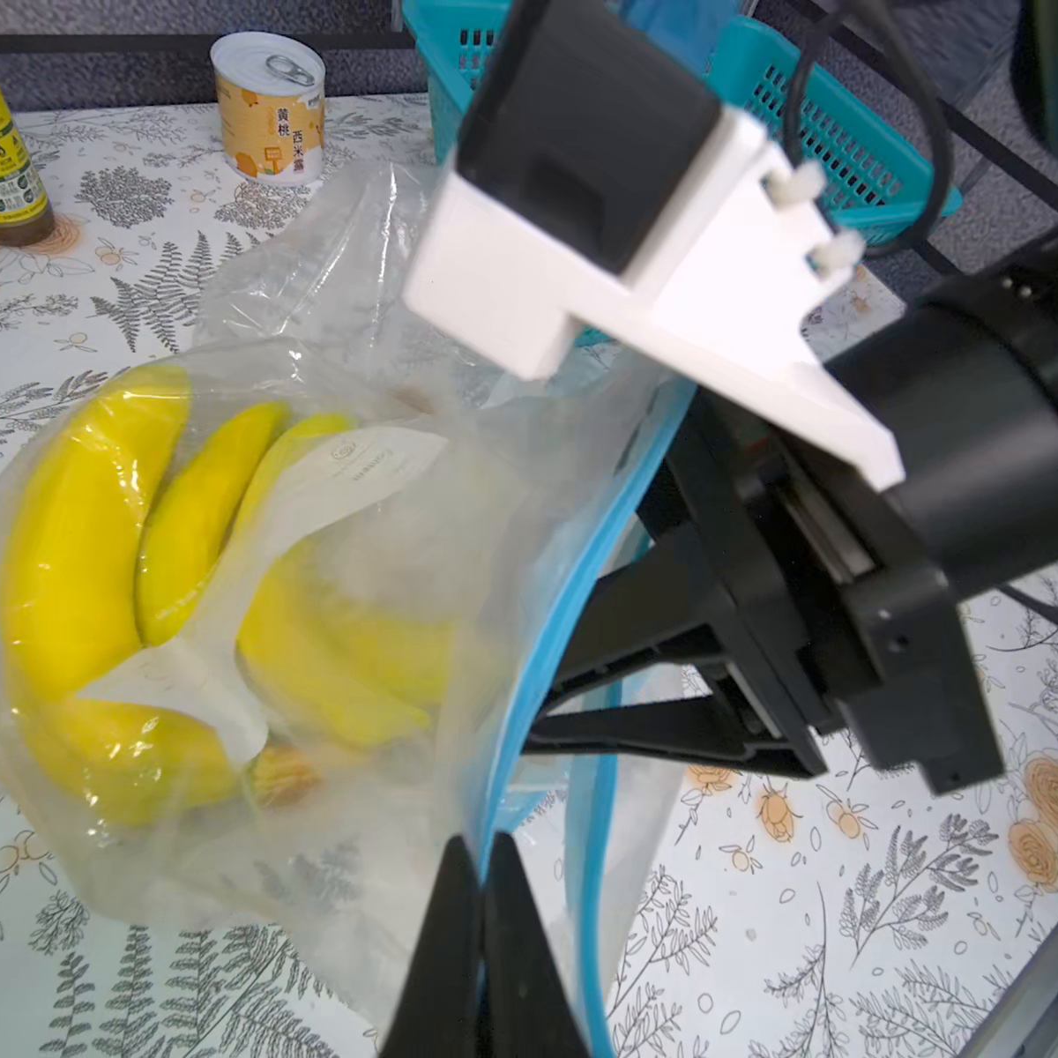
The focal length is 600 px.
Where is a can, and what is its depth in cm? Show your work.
Position in the image: (271, 75)
Endpoints: (219, 108), (324, 108)
Apparent size = 324 − 219 = 105 px
True size ≈ 7.0 cm
Depth = focal length × true size ÷ apparent size = 600 × 7.0 ÷ 105 = 40.0 cm
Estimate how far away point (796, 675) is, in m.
0.115
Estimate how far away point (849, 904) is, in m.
0.269
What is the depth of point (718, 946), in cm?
25.0
